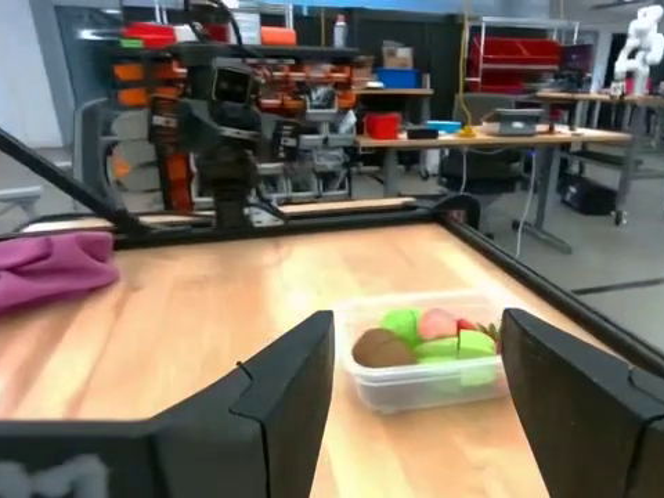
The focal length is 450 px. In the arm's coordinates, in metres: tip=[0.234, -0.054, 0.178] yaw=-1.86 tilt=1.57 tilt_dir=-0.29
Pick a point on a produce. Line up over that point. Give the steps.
Produce: at (430, 347)
Going straight down, the gripper lands: below the image
Offset right in the image: about 0.034 m
Offset up in the image: about 0.225 m
Image right, in the arm's axes = (cos(yaw), sin(yaw)) = (cos(-1.86), sin(-1.86)) = (-0.285, -0.958)
Image up, in the arm's axes = (-sin(yaw), cos(yaw)) = (0.958, -0.285)
Move = offset right * image right + offset up * image up = 0.034 * (-0.285, -0.958) + 0.225 * (0.958, -0.285) = (0.206, -0.097) m
New position = tip + move = (0.234, -0.054) + (0.206, -0.097) = (0.440, -0.151) m
Distance to move = sqrt(0.206^2 + (-0.097)^2) = 0.228 m
Lined up already (within 0.02 m)? 0.228 >= 0.02, so no
